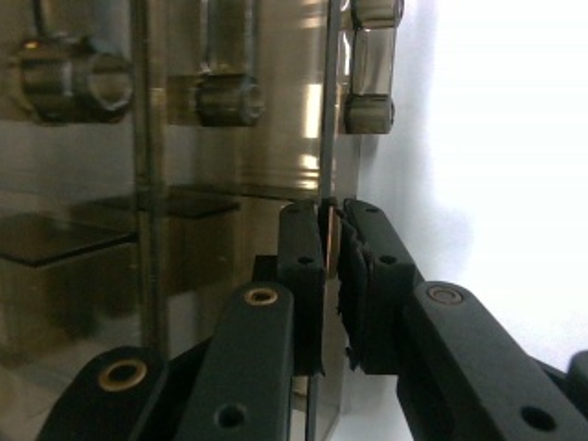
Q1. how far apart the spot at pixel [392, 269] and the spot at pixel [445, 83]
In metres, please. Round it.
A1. About 0.06 m.

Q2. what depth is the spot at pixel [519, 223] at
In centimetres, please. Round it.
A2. Somewhere near 11 cm.

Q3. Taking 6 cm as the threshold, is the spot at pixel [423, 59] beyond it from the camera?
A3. Yes.

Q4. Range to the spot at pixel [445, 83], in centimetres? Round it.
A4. Around 11 cm.

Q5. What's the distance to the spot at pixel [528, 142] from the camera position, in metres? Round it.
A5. About 0.10 m.

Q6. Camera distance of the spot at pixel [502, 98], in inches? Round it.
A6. Close to 4 in.

